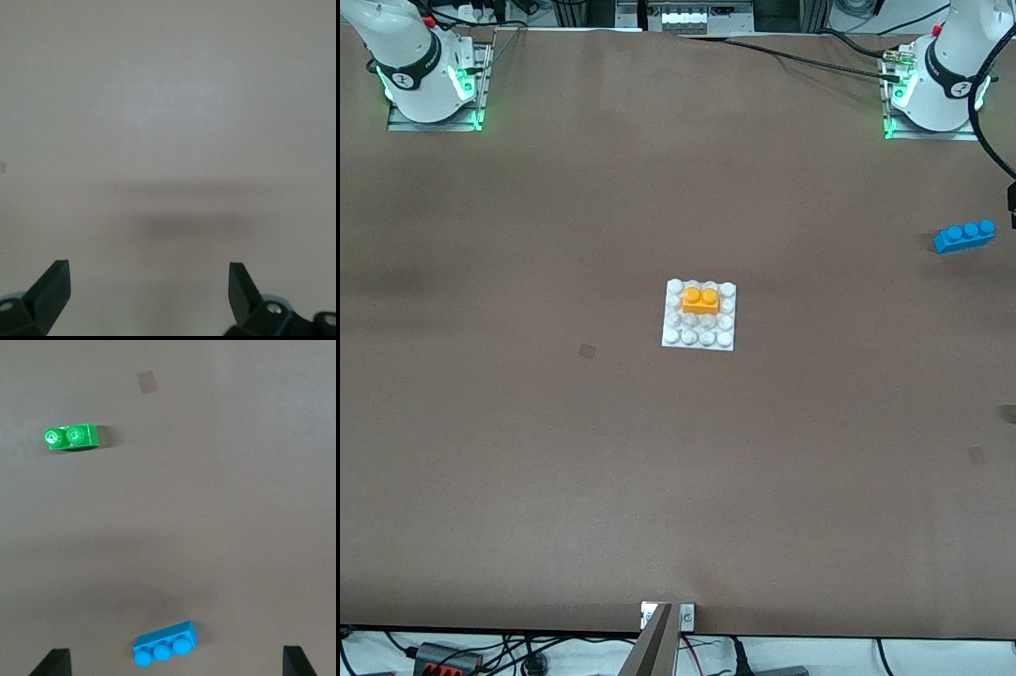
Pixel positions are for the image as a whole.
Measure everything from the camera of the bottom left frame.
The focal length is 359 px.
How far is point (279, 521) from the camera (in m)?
0.56
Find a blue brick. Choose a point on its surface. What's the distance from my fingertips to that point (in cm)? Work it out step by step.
Where the fingertips would meet: at (178, 653), depth ~ 16.4 cm
Blue brick: at (166, 643), depth ~ 55.3 cm
Forward = object depth - fingertip depth = 55.3 - 16.4 = 38.9 cm
Right of the fingertips ~ -4.4 cm
Down from the fingertips ~ 13.1 cm
Total distance = sqrt(forward**2 + right**2 + down**2) = sqrt(38.9**2 + (-4.4)**2 + 13.1**2) = 41.3 cm
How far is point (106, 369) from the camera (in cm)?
52.9
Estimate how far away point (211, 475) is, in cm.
54.9
